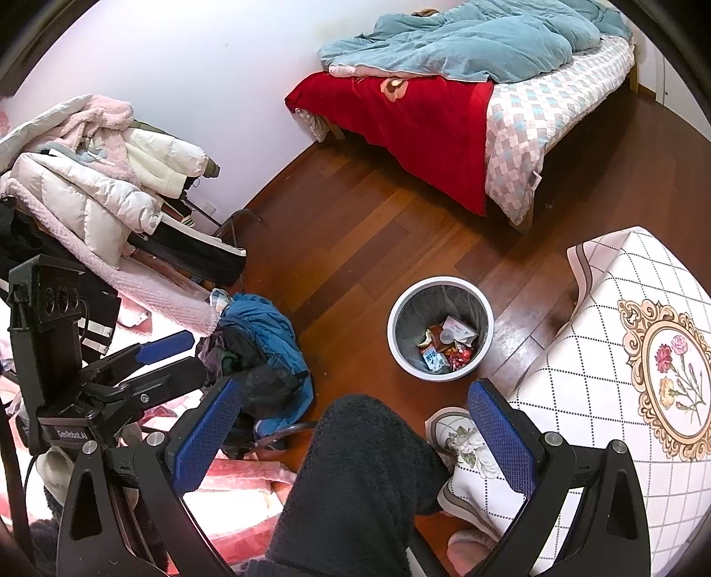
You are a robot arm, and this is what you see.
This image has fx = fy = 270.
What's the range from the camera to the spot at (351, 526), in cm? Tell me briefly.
From where the picture was taken, the spot at (351, 526) is about 26.9 cm away.
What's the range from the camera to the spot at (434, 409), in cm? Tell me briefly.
From where the picture was taken, the spot at (434, 409) is about 74.5 cm away.
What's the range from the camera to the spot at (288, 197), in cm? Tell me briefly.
From where the picture was taken, the spot at (288, 197) is about 155.8 cm away.
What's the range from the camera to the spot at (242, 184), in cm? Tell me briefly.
From where the picture was taken, the spot at (242, 184) is about 157.2 cm away.
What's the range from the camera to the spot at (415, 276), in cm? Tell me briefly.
From where the picture was taken, the spot at (415, 276) is about 95.4 cm away.
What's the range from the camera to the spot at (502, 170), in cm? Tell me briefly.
From where the picture was taken, the spot at (502, 170) is about 57.0 cm away.
